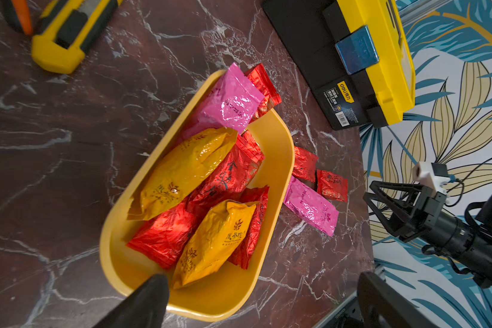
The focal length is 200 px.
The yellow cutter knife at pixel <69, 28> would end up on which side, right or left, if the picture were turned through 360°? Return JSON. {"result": "left"}
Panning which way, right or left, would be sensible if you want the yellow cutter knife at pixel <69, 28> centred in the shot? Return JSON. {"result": "left"}
